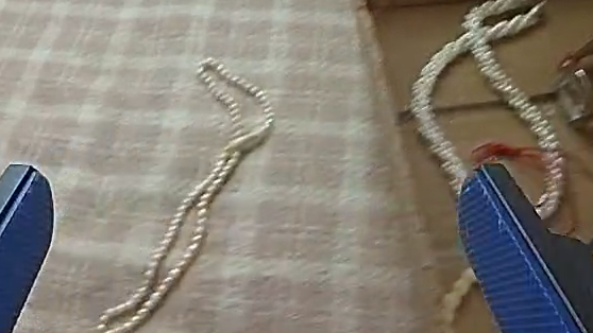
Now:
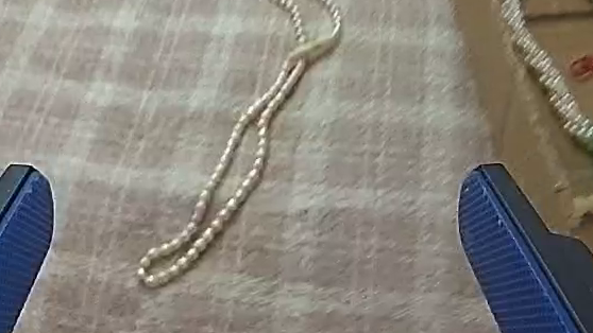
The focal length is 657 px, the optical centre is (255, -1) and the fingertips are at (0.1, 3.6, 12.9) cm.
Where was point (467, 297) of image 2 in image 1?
out of view
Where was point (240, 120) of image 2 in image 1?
[184, 202]
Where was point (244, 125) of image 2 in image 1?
[187, 206]
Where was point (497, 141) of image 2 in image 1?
[402, 220]
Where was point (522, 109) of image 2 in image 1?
[422, 194]
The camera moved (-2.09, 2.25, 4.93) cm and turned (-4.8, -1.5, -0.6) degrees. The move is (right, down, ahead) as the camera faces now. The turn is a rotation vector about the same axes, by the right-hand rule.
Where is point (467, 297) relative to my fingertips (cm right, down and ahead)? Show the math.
Match in image 1: out of view, so can't triangulate
Estimated depth ≈ 20.7 cm
Right of the camera ≈ 7.5 cm
Down from the camera ≈ 10.6 cm
From the fingertips = (right, down, depth) − fingertips = (7.5, 10.6, 20.7) − (0.1, 3.6, 12.9) = (7.4, 7.0, 7.8) cm
Would closing now pinch that exact spot? no
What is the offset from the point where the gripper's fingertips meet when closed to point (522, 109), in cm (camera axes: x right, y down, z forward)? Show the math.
Match in image 1: (422, 194)
Lens distortion: too large to triangulate
Estimated depth ≈ 19.4 cm
Right of the camera ≈ 8.5 cm
Down from the camera ≈ 3.5 cm
From the fingertips = (right, down, depth) − fingertips = (8.5, 3.5, 19.4) − (0.1, 3.6, 12.9) = (8.4, -0.1, 6.5) cm
Would closing now pinch that exact spot? no
